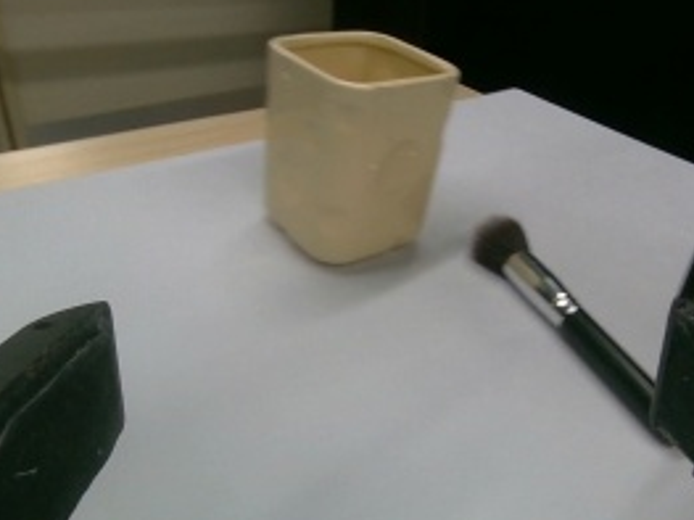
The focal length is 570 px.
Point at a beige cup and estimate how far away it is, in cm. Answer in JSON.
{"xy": [360, 88], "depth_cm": 26.1}
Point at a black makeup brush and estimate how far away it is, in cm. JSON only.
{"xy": [502, 254], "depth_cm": 33.4}
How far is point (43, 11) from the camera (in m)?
1.277
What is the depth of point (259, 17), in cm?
160.0
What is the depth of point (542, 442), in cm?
24.8
